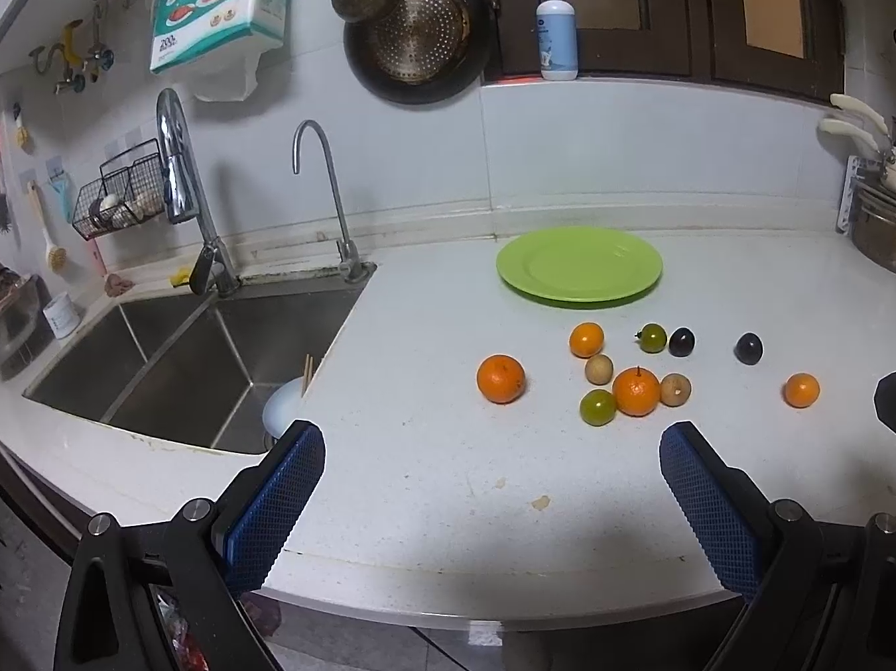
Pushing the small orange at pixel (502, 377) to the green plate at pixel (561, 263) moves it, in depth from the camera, farther
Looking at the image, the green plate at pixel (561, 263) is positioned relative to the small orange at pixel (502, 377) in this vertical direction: up.
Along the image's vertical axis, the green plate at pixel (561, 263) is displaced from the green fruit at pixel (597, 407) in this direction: up.
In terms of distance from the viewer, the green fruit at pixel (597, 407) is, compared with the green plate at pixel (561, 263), closer.
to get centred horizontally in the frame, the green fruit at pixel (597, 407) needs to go left.
